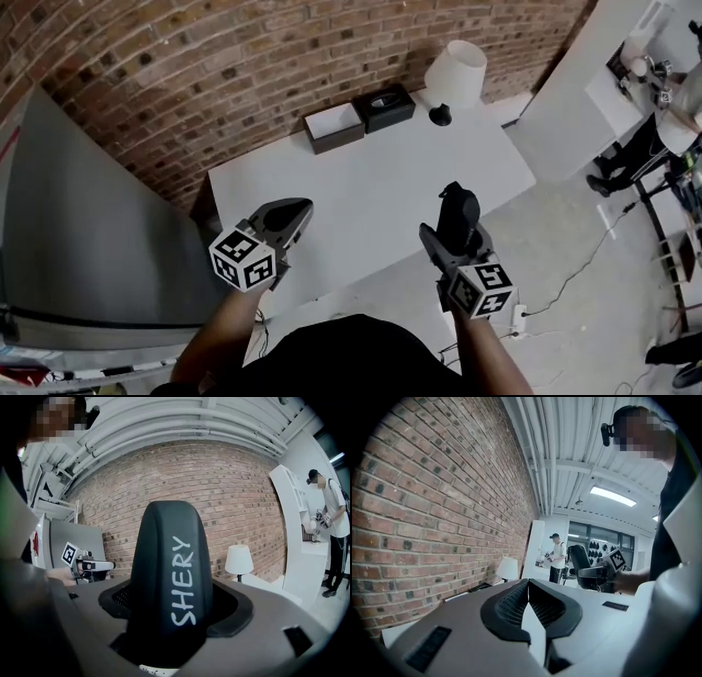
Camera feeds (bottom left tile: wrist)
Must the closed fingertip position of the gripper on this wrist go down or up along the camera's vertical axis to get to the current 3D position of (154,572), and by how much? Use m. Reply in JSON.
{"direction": "up", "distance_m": 0.026}

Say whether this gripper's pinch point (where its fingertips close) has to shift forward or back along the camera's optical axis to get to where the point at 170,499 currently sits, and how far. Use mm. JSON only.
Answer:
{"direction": "forward", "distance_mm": 622}

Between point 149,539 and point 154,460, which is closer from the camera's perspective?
point 149,539

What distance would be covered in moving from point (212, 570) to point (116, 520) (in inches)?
42.28

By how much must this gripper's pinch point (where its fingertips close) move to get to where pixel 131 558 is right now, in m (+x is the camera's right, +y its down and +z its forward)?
(-0.417, 0.167, 0.619)

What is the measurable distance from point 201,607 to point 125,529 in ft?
2.830

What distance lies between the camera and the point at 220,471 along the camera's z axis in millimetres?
720

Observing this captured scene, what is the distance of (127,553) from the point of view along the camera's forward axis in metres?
0.728

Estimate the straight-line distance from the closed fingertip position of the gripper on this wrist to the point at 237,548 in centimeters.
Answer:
58.6

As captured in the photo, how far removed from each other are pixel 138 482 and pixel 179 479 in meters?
0.429

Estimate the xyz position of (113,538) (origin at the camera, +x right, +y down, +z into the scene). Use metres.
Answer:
(-0.643, 0.027, 0.739)

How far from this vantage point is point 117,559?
0.731 metres

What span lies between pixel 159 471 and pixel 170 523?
0.965 m

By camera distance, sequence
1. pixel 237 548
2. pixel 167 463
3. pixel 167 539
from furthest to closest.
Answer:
pixel 167 463, pixel 237 548, pixel 167 539

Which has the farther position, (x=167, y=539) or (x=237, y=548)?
(x=237, y=548)

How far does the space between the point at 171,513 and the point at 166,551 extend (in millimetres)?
38

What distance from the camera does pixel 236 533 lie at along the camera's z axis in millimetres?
700

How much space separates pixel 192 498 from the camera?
0.722 meters

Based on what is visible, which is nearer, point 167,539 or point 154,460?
point 167,539

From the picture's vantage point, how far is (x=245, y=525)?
0.698m

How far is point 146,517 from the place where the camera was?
9.1 centimetres

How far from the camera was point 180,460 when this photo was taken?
740 mm

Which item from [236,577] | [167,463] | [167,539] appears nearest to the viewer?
[167,539]

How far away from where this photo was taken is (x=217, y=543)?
2.308 ft

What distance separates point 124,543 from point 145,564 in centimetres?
82.4

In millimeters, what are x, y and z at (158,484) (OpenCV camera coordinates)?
(-172, -516, 738)

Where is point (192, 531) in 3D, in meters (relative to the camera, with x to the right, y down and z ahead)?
(0.015, -0.003, 0.070)
